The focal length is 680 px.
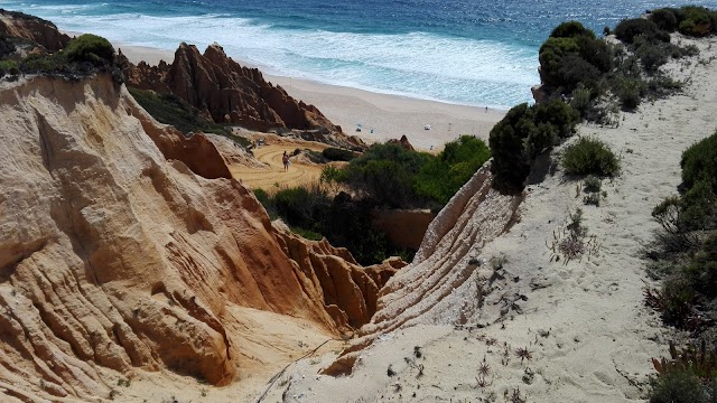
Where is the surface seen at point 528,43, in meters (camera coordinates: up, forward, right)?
(17.55, 74.94, 18.80)

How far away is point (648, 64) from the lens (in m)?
20.0

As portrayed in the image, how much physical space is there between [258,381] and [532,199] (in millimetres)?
6480

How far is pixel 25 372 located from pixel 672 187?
1178cm

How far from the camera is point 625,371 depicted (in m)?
8.16

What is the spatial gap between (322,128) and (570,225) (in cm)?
3805

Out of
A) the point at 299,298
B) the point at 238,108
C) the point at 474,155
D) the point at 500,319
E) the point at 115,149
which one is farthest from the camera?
the point at 238,108

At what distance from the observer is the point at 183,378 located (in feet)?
42.4

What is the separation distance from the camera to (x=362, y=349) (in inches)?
400

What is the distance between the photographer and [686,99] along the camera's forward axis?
17.7m

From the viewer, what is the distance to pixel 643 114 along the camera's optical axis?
16.5m

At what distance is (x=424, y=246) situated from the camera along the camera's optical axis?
1673 centimetres

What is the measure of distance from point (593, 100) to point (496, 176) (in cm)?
423

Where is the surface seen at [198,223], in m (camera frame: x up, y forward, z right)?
(-0.54, 16.62, -3.92)

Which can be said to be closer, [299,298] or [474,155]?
[299,298]

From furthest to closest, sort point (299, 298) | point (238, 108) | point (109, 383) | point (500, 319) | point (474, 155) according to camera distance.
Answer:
1. point (238, 108)
2. point (474, 155)
3. point (299, 298)
4. point (109, 383)
5. point (500, 319)

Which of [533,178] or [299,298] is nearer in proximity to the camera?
[533,178]

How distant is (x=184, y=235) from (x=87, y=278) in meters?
3.36

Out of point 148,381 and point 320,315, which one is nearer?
point 148,381

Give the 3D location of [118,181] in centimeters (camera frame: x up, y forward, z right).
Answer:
(41, 1413, -502)

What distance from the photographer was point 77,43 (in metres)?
15.6

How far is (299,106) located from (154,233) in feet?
117

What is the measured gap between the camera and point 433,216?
25375 millimetres
